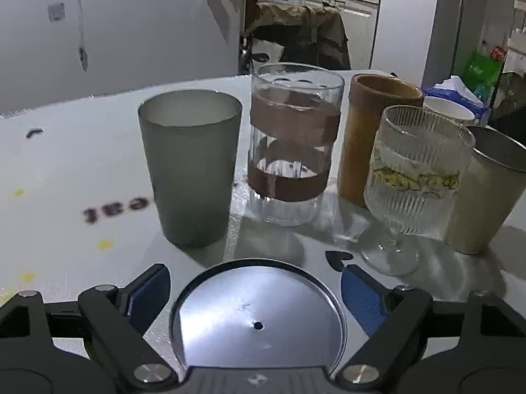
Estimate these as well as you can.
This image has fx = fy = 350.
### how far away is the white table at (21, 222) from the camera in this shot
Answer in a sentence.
I'd estimate 285 mm.

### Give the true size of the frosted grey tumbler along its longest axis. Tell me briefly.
Best guess, 125 mm.

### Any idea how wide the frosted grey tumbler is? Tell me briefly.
64 mm

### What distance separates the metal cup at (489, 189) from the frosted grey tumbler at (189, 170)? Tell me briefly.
Around 236 mm.

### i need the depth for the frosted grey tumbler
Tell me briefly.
About 240 mm from the camera.

